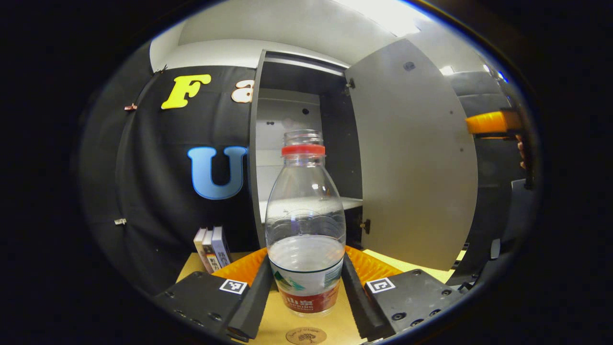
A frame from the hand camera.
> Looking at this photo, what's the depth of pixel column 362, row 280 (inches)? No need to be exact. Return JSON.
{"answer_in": 3}
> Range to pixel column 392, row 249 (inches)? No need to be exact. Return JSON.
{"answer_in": 14}
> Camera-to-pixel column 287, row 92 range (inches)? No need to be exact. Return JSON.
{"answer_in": 28}
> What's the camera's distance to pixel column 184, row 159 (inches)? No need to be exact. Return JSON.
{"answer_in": 24}
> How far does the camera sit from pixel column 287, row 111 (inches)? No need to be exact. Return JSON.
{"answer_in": 28}
